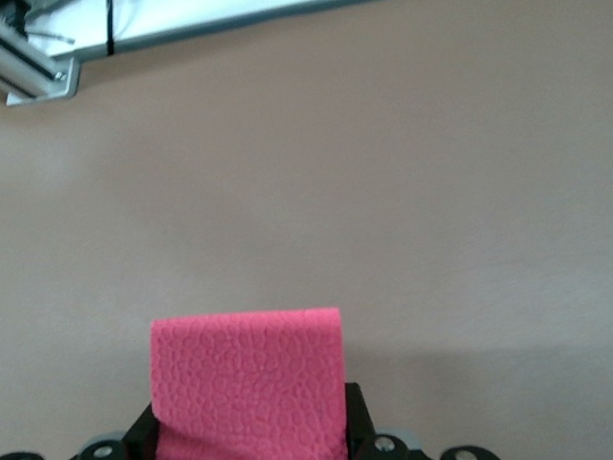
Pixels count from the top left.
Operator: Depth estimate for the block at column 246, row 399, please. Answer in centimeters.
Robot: 12.2 centimeters
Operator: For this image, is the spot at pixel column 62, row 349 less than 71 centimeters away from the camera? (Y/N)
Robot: Y
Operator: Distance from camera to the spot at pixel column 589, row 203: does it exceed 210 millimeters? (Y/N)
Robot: Y
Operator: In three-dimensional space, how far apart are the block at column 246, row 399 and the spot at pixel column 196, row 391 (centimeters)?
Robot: 1.5 centimeters
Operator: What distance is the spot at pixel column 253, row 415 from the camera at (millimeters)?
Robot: 121 millimeters
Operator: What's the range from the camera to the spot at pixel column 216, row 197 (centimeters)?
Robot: 35.4 centimeters
